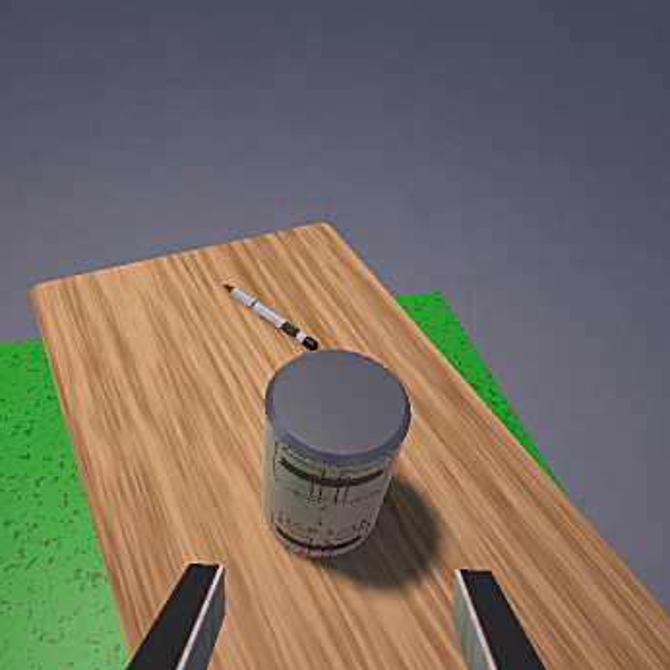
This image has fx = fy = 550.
Euclidean distance to the spot at [152, 517] from fingertips: 215 mm
the pencil lateral side vs the fingertips: Left
planar gripper move to the can: 5 mm to the left; 7 mm up
the pencil forward offset from the fingertips along the gripper's pointing direction: 310 mm
camera-to-can distance: 251 mm
left or right from the fingertips to the spot at [442, 541]: Right
